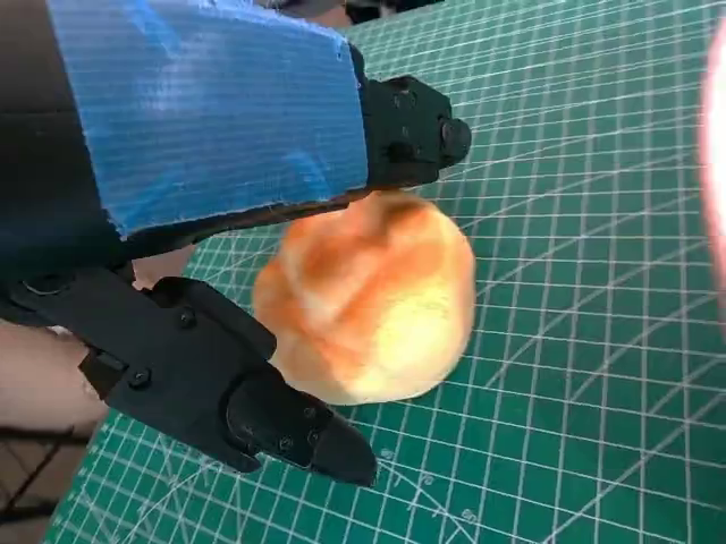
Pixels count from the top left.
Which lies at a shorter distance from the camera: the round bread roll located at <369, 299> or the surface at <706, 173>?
the round bread roll located at <369, 299>

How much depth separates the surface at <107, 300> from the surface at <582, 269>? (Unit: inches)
3.2 inches

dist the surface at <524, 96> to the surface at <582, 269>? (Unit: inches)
3.9 inches

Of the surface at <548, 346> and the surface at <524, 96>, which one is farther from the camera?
the surface at <524, 96>

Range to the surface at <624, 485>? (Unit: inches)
4.6 inches

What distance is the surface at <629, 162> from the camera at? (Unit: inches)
6.6 inches

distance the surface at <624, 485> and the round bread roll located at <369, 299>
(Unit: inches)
3.3 inches

